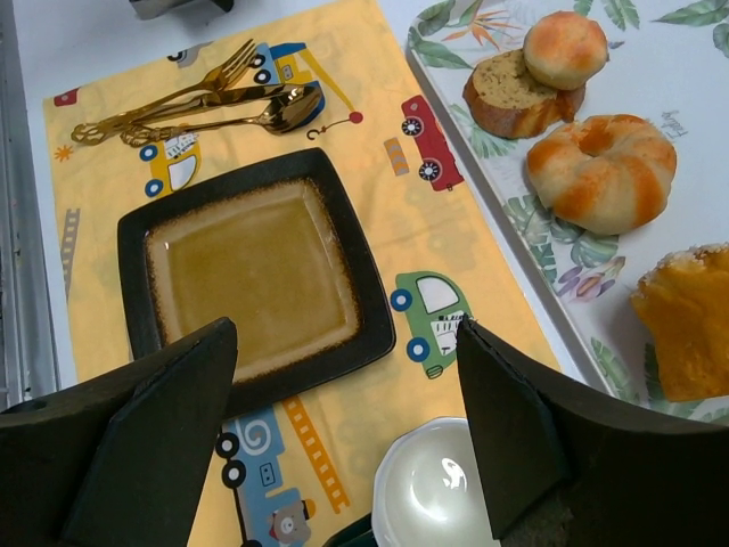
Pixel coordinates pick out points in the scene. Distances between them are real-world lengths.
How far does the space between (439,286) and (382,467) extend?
0.176m

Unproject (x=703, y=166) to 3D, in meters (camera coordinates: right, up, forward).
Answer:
(0.289, 0.097, 0.377)

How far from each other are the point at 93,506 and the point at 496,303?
324mm

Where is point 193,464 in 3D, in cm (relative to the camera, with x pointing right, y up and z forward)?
(-4.2, -4.5, 10.9)

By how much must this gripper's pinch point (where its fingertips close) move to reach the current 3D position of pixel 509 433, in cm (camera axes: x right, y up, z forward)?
(3.8, -1.8, -5.1)

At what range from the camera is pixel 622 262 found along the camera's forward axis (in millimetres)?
355

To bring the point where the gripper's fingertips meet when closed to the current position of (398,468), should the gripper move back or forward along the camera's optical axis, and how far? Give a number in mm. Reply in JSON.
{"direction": "forward", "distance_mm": 86}

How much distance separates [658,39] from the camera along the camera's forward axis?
424 mm

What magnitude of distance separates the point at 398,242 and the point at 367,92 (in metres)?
0.161

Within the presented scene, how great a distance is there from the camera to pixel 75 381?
361 mm

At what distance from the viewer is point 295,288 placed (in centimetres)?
36.6

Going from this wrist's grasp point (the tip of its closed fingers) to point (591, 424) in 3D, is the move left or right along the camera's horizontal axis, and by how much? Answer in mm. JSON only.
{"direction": "right", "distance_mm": 40}

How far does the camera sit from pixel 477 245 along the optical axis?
374 mm

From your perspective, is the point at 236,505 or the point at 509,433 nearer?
the point at 509,433

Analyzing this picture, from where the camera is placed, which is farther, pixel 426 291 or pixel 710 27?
pixel 710 27

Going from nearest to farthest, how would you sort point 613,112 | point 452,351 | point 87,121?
point 452,351, point 613,112, point 87,121

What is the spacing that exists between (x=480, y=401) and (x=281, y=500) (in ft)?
0.832

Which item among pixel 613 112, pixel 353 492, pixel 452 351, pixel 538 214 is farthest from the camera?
pixel 613 112

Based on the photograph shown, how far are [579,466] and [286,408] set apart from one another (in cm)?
29.6

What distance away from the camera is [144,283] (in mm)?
363

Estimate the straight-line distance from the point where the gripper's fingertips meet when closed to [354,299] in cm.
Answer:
20.0

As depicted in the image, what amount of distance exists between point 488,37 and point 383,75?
11.3cm

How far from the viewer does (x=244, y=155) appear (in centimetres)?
41.9

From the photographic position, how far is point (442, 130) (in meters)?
0.413

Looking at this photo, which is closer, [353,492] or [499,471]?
[499,471]

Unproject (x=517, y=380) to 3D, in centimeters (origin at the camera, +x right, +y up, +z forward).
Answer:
(3.3, -2.1, 9.5)

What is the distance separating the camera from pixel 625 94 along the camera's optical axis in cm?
40.6
